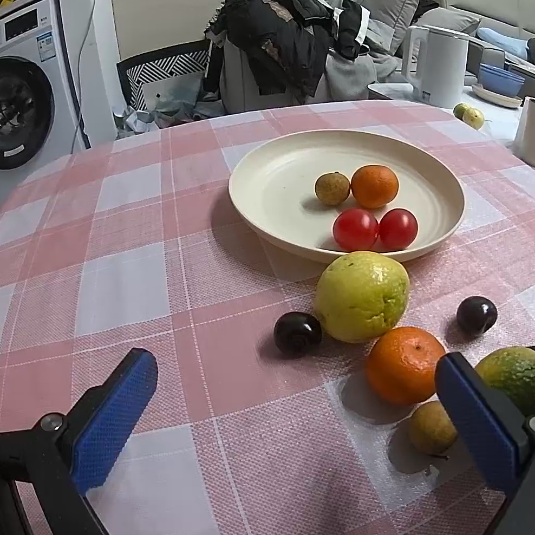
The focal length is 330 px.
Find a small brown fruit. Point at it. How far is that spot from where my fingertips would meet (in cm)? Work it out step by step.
Where the fingertips would meet: at (294, 342), depth ≈ 13.1 cm
Small brown fruit: at (333, 188), depth ≈ 29.8 cm
Forward = object depth - fingertip depth = 29.8 - 13.1 = 16.7 cm
Right of the fingertips ≈ 3.5 cm
Down from the fingertips ≈ -9.5 cm
Total distance = sqrt(forward^2 + right^2 + down^2) = sqrt(16.7^2 + 3.5^2 + (-9.5)^2) = 19.5 cm
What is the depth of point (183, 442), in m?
0.160
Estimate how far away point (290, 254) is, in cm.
27.2
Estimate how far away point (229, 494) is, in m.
0.139
